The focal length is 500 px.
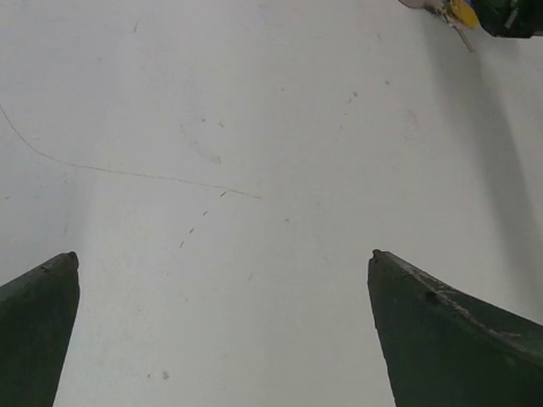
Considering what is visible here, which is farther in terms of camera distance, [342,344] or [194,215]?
[342,344]

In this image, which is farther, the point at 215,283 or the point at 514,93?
the point at 514,93

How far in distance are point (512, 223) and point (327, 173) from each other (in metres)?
0.21

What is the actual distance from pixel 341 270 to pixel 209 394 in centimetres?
12.6

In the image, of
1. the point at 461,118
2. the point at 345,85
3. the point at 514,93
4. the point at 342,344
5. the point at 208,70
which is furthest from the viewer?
the point at 514,93

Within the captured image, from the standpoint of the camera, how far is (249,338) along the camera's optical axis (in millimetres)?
283

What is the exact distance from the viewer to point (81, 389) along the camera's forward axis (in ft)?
0.74

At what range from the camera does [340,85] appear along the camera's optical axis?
0.41m

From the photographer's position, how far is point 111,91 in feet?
0.96

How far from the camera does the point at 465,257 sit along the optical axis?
0.41 meters

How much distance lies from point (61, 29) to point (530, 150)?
1.538 ft

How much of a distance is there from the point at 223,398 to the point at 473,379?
0.20 metres

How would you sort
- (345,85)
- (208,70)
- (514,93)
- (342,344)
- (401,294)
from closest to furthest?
(401,294) < (342,344) < (208,70) < (345,85) < (514,93)

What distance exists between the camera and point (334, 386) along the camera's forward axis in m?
0.30

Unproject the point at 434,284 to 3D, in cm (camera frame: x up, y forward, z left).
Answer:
(-1.9, 11.8, -3.7)

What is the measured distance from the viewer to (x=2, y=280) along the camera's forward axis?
0.23 m

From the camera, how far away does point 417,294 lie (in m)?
0.12

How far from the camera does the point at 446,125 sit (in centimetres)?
47.2

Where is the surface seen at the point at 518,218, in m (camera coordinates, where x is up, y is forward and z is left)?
(-0.014, 0.475, -0.225)

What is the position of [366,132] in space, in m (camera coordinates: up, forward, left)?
(0.057, 0.406, -0.075)

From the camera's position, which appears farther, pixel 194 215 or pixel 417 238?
pixel 417 238

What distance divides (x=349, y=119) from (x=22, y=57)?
24.3 cm

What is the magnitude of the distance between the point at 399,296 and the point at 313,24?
34.4cm
